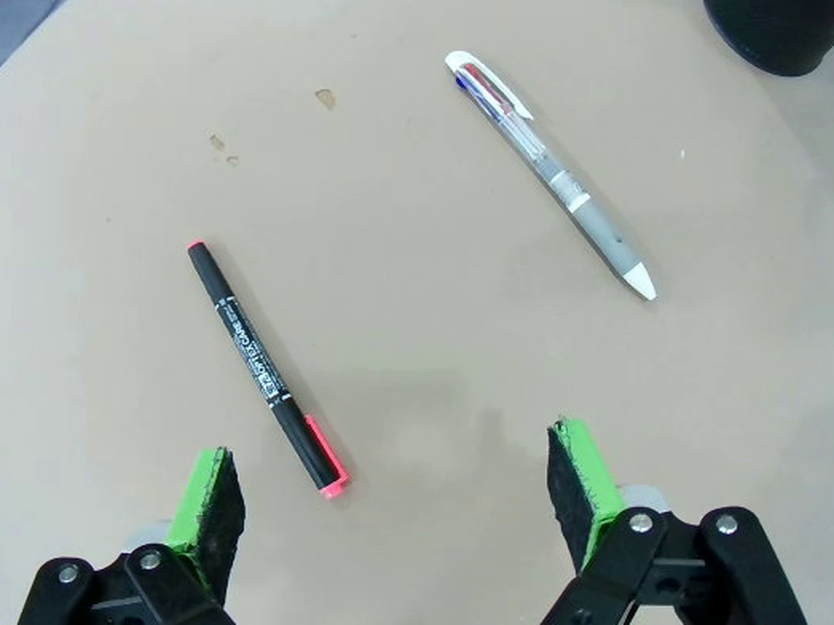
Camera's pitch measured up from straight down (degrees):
6
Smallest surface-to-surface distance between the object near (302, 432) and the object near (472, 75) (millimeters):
138
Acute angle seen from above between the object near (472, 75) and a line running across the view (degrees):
54
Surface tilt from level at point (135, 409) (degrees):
0
